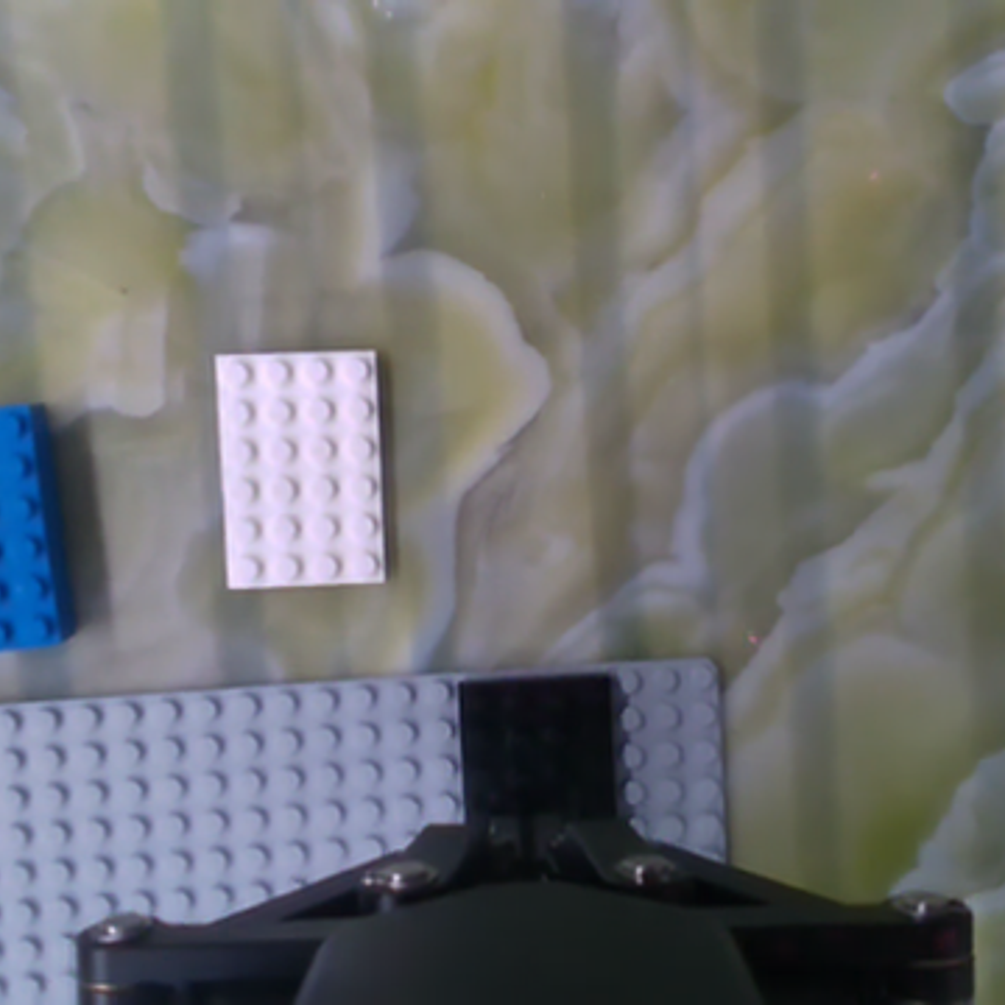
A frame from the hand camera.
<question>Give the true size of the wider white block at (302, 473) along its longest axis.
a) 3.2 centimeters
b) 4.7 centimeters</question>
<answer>b) 4.7 centimeters</answer>
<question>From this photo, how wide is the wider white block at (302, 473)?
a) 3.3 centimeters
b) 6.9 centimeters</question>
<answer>a) 3.3 centimeters</answer>
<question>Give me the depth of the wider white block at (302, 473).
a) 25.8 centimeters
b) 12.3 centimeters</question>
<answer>a) 25.8 centimeters</answer>
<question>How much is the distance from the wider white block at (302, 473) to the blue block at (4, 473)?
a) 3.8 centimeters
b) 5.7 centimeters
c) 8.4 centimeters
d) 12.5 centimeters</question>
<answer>b) 5.7 centimeters</answer>
